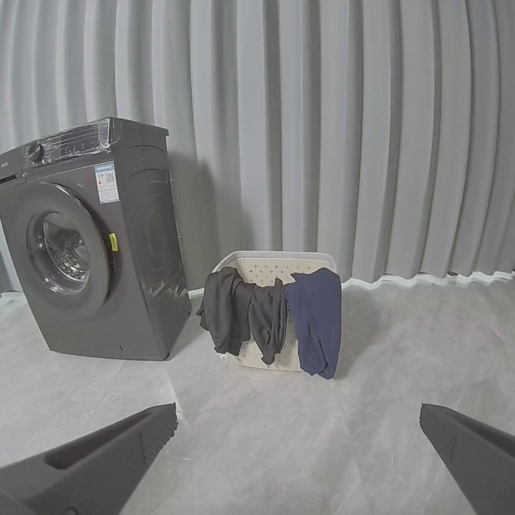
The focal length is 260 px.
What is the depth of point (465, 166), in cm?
117.7
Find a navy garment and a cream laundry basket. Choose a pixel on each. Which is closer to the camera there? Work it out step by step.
Navy garment: pixel (313, 298), depth ≈ 68.5 cm
Cream laundry basket: pixel (260, 269), depth ≈ 98.4 cm
Depths: 68.5 < 98.4
Answer: navy garment
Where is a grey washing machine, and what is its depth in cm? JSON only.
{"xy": [85, 207], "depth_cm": 61.1}
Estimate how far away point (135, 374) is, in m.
0.836
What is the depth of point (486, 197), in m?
1.258
